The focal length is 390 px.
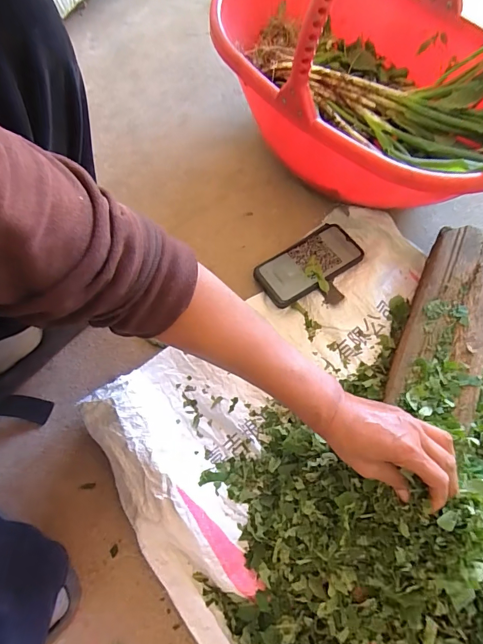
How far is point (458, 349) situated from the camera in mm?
518

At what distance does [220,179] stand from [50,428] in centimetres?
46.4

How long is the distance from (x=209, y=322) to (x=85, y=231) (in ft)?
0.40

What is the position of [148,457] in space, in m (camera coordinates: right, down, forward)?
(-0.106, 0.155, 0.454)

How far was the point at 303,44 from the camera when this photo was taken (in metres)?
0.41

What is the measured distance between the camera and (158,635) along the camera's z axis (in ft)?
1.49

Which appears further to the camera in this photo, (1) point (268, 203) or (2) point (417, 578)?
(1) point (268, 203)

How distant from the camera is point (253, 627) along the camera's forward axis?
438 mm

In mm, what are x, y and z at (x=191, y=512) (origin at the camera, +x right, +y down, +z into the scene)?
(-57, 218, 455)

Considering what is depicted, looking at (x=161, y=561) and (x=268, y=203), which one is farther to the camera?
(x=268, y=203)

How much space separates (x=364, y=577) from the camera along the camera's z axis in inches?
16.69

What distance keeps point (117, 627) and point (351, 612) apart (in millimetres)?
266

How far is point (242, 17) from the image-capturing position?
64.2 centimetres

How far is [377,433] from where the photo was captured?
0.38 m

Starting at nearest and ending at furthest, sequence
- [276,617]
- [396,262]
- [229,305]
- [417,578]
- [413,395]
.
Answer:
1. [229,305]
2. [417,578]
3. [276,617]
4. [413,395]
5. [396,262]

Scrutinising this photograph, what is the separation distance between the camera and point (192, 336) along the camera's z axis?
326 millimetres

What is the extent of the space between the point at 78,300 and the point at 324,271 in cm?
41.2

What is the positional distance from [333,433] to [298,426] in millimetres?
149

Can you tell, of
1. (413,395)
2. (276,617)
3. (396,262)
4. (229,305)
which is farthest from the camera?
(396,262)

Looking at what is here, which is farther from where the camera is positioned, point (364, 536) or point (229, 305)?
point (364, 536)

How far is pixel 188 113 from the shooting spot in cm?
73.4

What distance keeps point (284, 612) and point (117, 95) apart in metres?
0.83

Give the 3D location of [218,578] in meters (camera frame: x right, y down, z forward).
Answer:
(-0.026, 0.290, 0.449)
